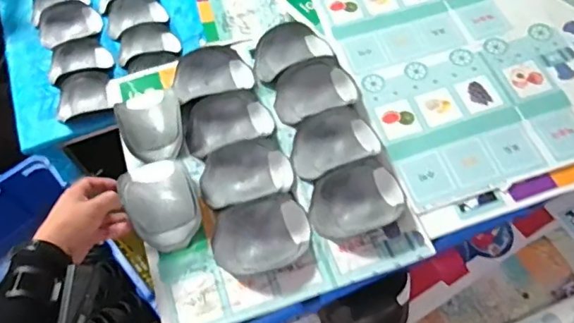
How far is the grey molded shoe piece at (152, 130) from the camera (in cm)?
80.2
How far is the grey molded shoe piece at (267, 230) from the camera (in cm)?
70.0
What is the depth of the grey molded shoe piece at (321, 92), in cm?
83.0
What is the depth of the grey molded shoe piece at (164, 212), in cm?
72.7
